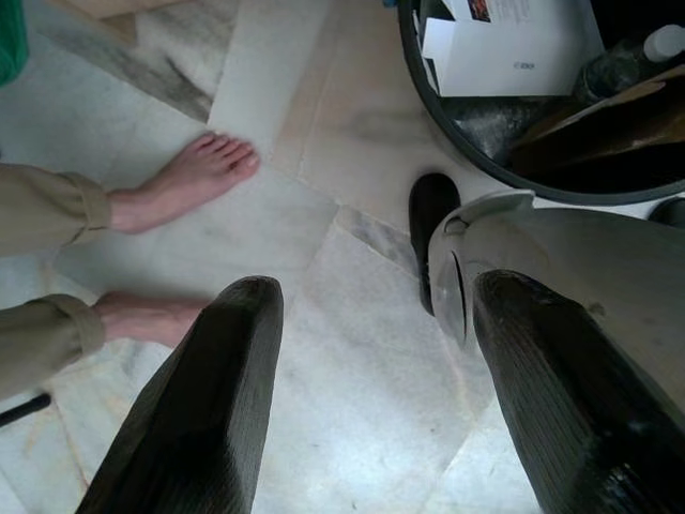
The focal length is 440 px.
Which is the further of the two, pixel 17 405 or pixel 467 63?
pixel 17 405

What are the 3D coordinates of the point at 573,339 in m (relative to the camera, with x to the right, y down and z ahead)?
(0.035, 0.013, 0.068)

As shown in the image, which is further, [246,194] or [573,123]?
[246,194]

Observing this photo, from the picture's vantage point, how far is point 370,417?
65.7 centimetres

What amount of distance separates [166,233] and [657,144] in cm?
62.8

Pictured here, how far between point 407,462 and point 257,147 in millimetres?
525

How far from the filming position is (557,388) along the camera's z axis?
0.211 ft

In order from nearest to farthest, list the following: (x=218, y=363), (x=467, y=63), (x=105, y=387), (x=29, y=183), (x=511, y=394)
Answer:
(x=218, y=363) → (x=511, y=394) → (x=467, y=63) → (x=29, y=183) → (x=105, y=387)

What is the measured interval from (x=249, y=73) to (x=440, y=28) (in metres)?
0.358

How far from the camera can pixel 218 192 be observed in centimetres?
63.7

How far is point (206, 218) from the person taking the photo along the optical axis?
664 millimetres

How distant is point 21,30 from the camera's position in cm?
66.6

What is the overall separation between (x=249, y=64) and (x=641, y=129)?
0.498 metres

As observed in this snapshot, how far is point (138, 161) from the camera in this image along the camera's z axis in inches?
26.49

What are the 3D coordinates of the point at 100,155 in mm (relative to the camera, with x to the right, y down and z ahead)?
(-390, -157, 683)

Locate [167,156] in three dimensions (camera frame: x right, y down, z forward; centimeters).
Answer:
(-27.5, -15.1, 66.4)

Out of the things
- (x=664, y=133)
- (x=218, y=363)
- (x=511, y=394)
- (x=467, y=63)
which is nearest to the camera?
(x=218, y=363)

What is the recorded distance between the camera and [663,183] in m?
0.329

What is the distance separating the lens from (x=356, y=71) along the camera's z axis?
0.604 m

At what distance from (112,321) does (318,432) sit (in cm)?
34.5

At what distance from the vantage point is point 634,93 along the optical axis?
0.360m

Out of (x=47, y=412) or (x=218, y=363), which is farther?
(x=47, y=412)

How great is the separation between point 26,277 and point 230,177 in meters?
0.408
